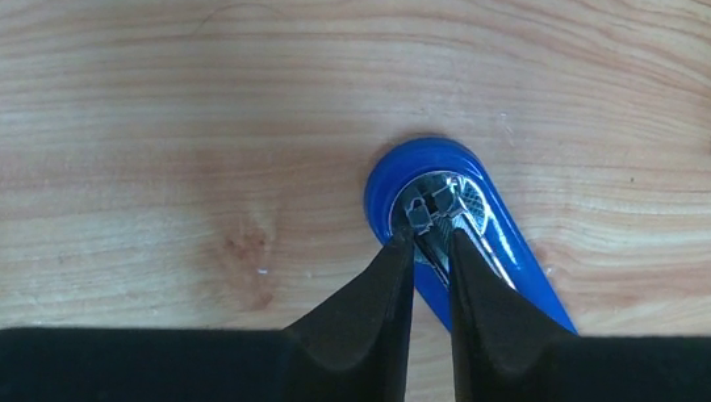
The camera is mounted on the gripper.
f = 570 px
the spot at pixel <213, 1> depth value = 144 mm
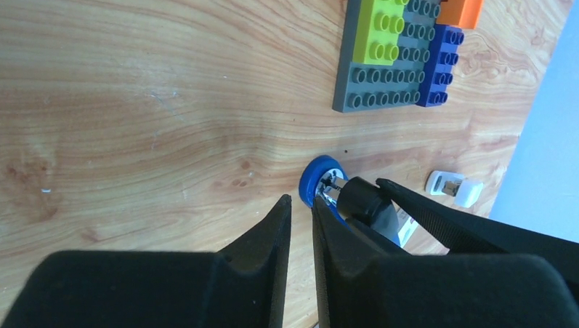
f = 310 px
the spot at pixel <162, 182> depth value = 146 mm
